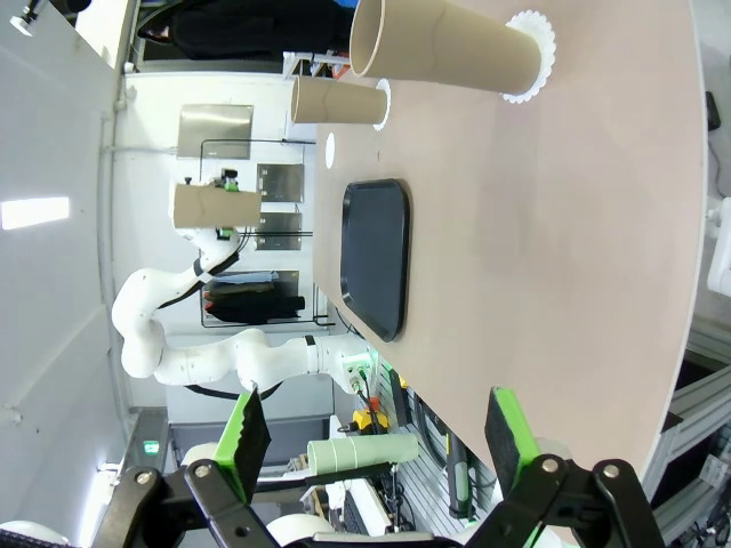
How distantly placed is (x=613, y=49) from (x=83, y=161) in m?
3.932

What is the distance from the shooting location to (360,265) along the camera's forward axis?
2.725 feet

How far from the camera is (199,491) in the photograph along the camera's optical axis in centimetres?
9.0

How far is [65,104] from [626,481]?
3.585 meters

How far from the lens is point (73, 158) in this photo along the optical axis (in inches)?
106.73

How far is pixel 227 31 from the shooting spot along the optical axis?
198.0 cm

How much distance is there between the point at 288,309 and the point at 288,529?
4.128m

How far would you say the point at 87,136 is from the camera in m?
2.940

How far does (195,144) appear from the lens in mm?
3982

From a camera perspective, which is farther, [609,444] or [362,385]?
[362,385]

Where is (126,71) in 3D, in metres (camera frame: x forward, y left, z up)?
(3.501, 2.604, 2.312)

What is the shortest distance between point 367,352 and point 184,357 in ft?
1.736

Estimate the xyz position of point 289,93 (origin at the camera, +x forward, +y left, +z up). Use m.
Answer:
(4.182, 0.866, 2.127)

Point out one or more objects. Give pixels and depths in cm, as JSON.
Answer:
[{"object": "cups", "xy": [440, 47], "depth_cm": 28.0}]

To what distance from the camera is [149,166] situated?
386.1cm

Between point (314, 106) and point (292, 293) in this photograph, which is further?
point (292, 293)

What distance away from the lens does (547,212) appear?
0.332m

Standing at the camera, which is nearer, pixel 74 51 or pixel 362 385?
pixel 362 385
